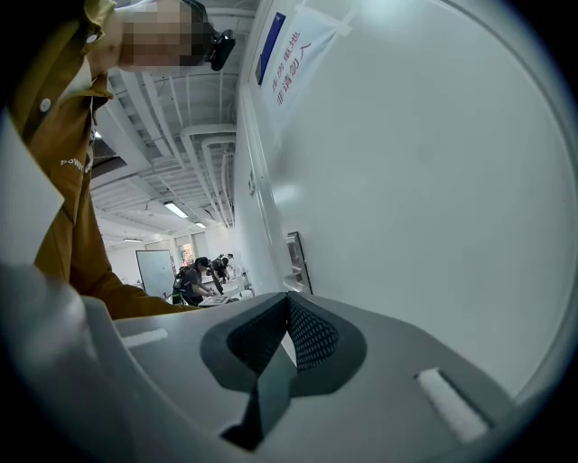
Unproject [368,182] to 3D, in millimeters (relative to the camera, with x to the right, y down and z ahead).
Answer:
(98, -58, 151)

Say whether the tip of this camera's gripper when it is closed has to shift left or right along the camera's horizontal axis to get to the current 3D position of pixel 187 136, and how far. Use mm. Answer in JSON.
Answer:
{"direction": "left", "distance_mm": 916}

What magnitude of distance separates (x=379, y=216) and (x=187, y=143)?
1.609 m

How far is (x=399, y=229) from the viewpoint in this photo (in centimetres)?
12.7

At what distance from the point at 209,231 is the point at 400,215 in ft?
17.941

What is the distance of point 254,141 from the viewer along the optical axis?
53.9cm

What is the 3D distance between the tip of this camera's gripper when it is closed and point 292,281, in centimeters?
25.3

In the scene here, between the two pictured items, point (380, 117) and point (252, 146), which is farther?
point (252, 146)

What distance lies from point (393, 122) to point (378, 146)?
32mm

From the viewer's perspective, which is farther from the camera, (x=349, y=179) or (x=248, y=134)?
(x=248, y=134)

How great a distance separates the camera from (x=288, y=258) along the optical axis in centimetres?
46.8

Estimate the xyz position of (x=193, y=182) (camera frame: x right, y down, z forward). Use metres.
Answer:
(-1.760, -0.852, 2.145)

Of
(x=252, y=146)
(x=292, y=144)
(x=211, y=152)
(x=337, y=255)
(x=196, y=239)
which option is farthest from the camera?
(x=196, y=239)

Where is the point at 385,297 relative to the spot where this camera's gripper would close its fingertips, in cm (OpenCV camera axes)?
(13.8, 4.2, 4.6)

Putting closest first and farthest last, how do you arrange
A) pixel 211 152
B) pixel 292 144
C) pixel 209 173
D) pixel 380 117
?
pixel 380 117 → pixel 292 144 → pixel 211 152 → pixel 209 173

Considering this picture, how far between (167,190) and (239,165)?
7.164ft

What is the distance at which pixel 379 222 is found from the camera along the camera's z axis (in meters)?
0.149

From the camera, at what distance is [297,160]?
0.948 feet

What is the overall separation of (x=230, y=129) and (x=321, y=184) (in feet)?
4.302

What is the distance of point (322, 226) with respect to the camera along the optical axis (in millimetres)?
261

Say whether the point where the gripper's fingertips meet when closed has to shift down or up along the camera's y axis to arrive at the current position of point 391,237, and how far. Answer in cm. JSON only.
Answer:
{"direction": "up", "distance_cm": 4.3}

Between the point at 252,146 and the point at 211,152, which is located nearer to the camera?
the point at 252,146

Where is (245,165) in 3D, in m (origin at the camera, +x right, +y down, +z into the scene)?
(-0.303, -0.436, 0.865)

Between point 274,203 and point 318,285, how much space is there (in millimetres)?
311

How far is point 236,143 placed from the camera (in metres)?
1.192

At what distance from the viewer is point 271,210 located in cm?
51.6

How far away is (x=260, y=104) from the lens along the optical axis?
0.420m
